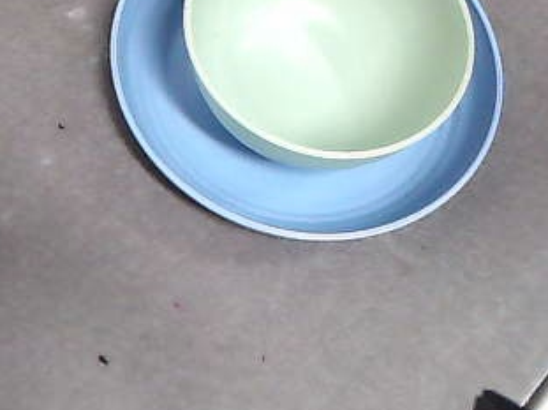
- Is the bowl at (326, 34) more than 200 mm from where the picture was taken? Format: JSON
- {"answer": true}
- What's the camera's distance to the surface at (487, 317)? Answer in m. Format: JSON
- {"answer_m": 0.401}
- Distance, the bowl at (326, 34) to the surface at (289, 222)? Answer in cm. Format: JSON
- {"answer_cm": 11.1}
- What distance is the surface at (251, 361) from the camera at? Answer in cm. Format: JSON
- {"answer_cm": 37.0}
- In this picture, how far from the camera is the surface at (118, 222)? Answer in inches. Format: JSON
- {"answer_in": 15.1}
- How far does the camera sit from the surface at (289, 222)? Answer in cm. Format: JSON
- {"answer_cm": 38.9}
